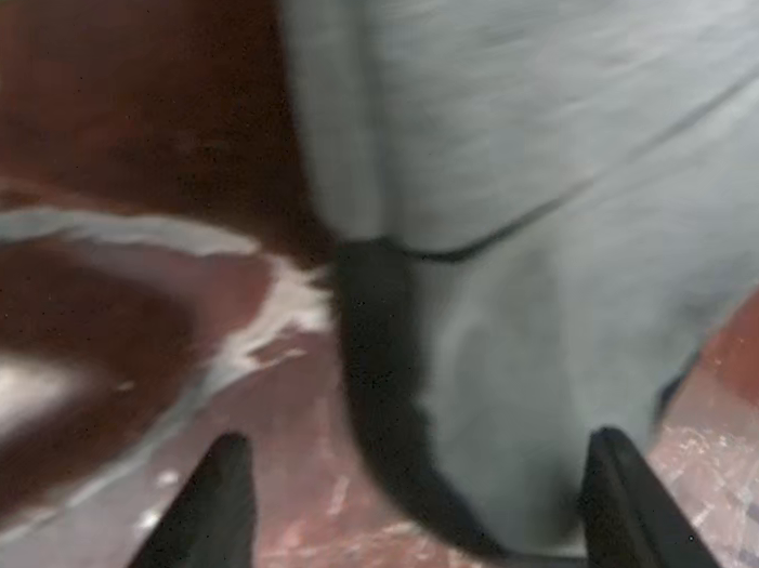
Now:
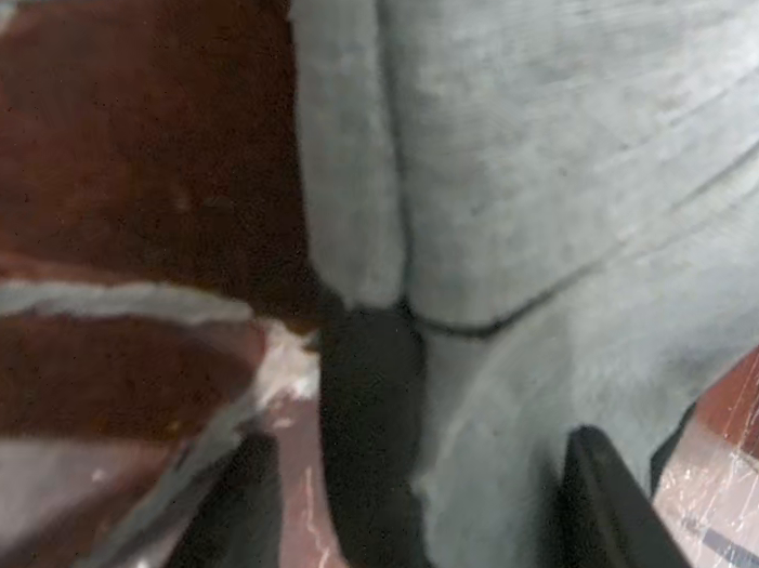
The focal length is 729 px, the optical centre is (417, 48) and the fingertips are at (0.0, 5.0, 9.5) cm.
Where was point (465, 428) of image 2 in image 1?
[457, 349]
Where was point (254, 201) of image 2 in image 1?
[251, 146]
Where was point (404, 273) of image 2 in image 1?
[387, 212]
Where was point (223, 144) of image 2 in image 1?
[218, 93]
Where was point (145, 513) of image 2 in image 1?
[170, 424]
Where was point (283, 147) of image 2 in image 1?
[273, 97]
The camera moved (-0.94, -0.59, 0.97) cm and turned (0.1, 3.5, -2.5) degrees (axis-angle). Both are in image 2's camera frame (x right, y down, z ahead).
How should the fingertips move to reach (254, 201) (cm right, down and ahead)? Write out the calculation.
Match in image 1: (251, 146)
Lens distortion: small
Without the rotation = (251, 146) rotated by (-0.1, -3.5, 2.5) degrees = (199, 140)
Disparity in y = 140 - 201 = -61 px
Pixels from centre = 140 - 48 = 92 px
Depth = (focal length * move down - pixels from centre * move ahead) / disparity = (729 * (-0.59) - 92 * 0.97) / (-61) = (-430.11 - 89.24) / (-61) = -519.35 / (-61) = 8.5 cm
Right of the camera = (x - centre x) * depth / focal length = (254 - 417) * 8.5 / 729 = -1.9 cm
Down from the camera = (y - centre y) * depth / focal length = (201 - 48) * 8.5 / 729 = 1.8 cm
From the fingertips = (right, down, depth) - fingertips = (-1.9, 1.8, 8.5) - (0.0, 5.0, 9.5) = (-1.9, -3.2, -1.0) cm
Between the fingers? no
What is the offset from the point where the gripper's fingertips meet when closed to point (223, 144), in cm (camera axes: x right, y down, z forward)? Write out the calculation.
Match in image 1: (218, 93)
Lens distortion: small
Without the rotation = (218, 93) rotated by (-0.1, -3.5, 2.5) degrees = (167, 85)
Disparity in y = 85 - 144 = -59 px
Pixels from centre = 85 - 48 = 37 px
Depth = (focal length * move down - pixels from centre * move ahead) / disparity = (729 * (-0.59) - 37 * 0.97) / (-59) = (-430.11 - 35.89) / (-59) = -466 / (-59) = 7.9 cm
Right of the camera = (x - centre x) * depth / focal length = (223 - 417) * 7.9 / 729 = -2.1 cm
Down from the camera = (y - centre y) * depth / focal length = (144 - 48) * 7.9 / 729 = 1.0 cm
From the fingertips = (right, down, depth) - fingertips = (-2.1, 1.0, 7.9) - (0.0, 5.0, 9.5) = (-2.1, -4.0, -1.6) cm
Between the fingers? no
